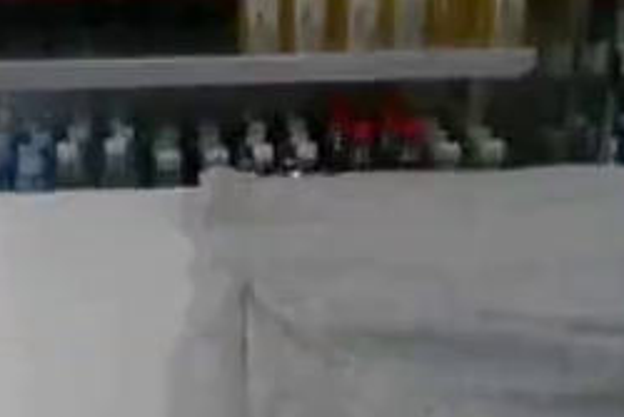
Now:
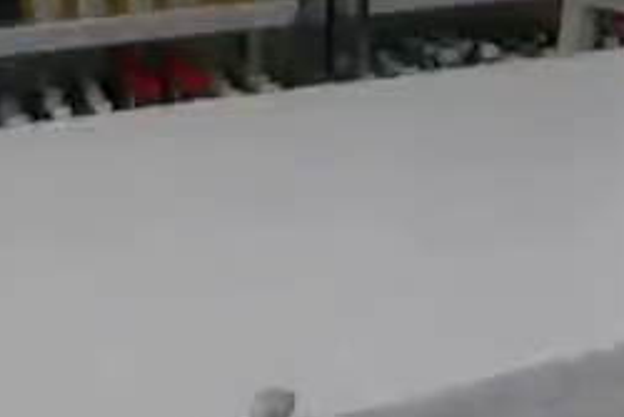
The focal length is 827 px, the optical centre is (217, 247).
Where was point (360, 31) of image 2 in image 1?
[607, 92]
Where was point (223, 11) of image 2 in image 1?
[450, 56]
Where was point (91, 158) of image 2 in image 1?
[313, 240]
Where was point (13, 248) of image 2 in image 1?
[214, 364]
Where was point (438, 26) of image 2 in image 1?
out of view
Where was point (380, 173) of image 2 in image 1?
out of view
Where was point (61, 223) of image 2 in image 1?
[274, 333]
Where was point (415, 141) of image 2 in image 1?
out of view
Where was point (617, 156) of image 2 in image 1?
out of view
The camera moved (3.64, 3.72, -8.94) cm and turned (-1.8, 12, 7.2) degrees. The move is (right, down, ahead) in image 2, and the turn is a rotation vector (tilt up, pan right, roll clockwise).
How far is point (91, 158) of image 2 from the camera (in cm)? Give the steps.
In image 1: (313, 240)
Lens distortion: small
Without the rotation = (313, 240) rotated by (1.8, -12, -7.2) degrees = (136, 213)
Disparity in y = 213 − 158 = 55 px
Pixels from centre = 213 − 247 = -34 px
Depth = (focal length × move down − pixels from centre × move ahead) / disparity = (827 × 3.72 − (-34) × (-8.94)) / 55 = (3076.44 − 303.96) / 55 = 2772.48 / 55 = 50.4 cm
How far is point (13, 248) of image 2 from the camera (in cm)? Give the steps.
In image 1: (214, 364)
Lens distortion: small
Without the rotation = (214, 364) rotated by (1.8, -12, -7.2) degrees = (52, 350)
Disparity in y = 350 − 248 = 102 px
Pixels from centre = 350 − 247 = 103 px
Depth = (focal length × move down − pixels from centre × move ahead) / disparity = (827 × 3.72 − 103 × (-8.94)) / 102 = (3076.44 − (-920.82)) / 102 = 3997.26 / 102 = 39.2 cm
